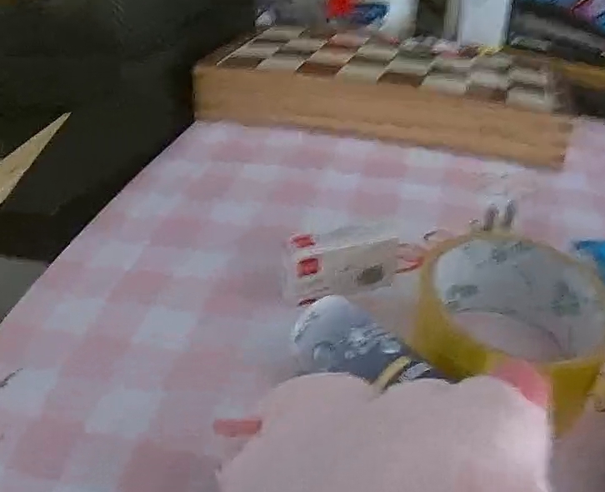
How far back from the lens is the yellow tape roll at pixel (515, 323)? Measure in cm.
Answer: approx. 29.0cm
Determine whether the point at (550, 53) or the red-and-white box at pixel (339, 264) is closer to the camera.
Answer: the red-and-white box at pixel (339, 264)
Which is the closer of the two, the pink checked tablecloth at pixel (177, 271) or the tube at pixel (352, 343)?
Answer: the tube
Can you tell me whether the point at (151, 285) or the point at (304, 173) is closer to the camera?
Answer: the point at (151, 285)
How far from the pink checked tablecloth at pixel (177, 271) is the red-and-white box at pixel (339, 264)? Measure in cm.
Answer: approx. 8.9cm
